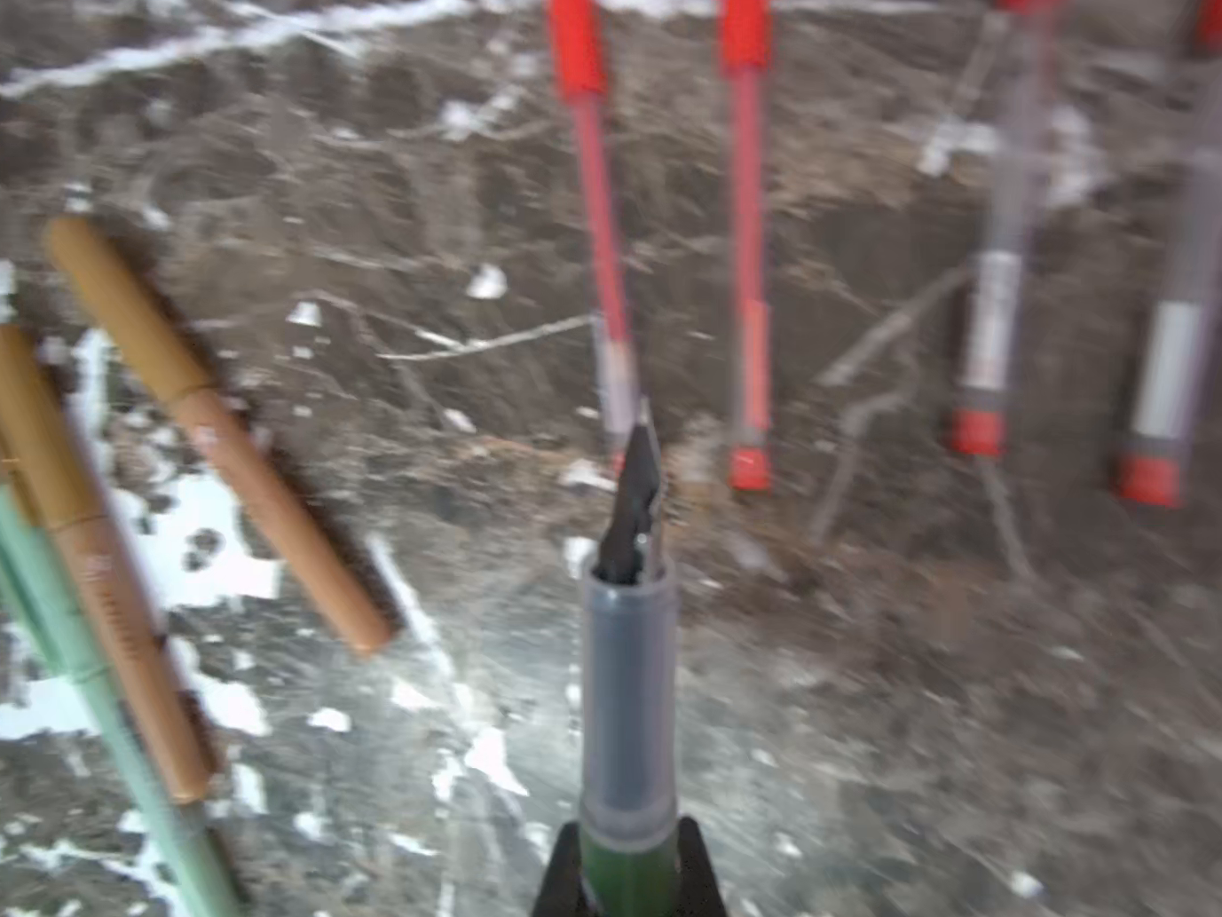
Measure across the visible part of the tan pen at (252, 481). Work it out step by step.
Actual size ≈ 13.8 cm
Edge pixels: (57, 219), (377, 648)
Size in the image = √((377 - 57)² + (648 - 219)²) = 535 px
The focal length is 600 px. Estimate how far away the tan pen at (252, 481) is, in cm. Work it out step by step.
Depth = focal length · actual size / size in the image = 600 · 13.8 / 535 = 15.5 cm
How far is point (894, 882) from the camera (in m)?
0.14
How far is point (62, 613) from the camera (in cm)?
16.9
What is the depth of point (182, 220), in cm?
16.5
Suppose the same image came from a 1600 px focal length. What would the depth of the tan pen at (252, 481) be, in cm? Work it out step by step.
Depth = focal length · actual size / size in the image = 1600 · 13.8 / 535 = 41.3 cm
